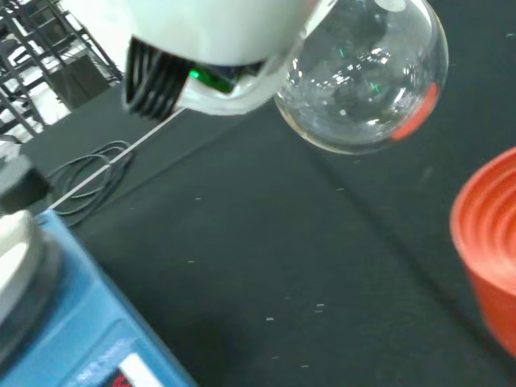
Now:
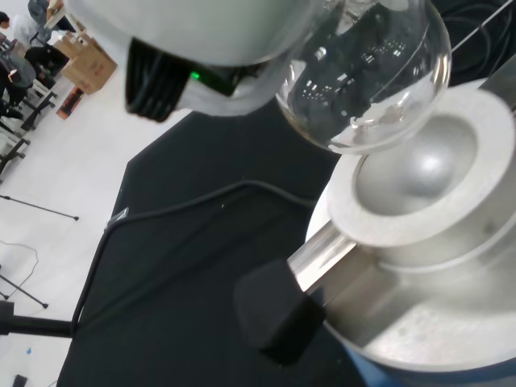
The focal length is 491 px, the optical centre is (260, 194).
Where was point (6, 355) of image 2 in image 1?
out of view
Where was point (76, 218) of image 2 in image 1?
out of view
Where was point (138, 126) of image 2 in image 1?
out of view
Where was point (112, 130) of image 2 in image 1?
out of view
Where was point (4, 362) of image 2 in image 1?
out of view
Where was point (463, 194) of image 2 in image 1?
out of view
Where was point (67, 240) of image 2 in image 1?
out of view
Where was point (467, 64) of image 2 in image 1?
[92, 191]
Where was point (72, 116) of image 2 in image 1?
out of view
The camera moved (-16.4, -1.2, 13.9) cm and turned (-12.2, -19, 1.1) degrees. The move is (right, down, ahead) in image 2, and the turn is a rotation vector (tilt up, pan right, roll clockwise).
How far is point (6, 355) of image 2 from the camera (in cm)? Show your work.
Match in image 1: out of view, so can't triangulate
Depth by eye ≈ 249.5 cm
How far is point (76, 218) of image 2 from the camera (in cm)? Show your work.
Match in image 1: out of view, so can't triangulate
Depth by eye ≈ 301.1 cm
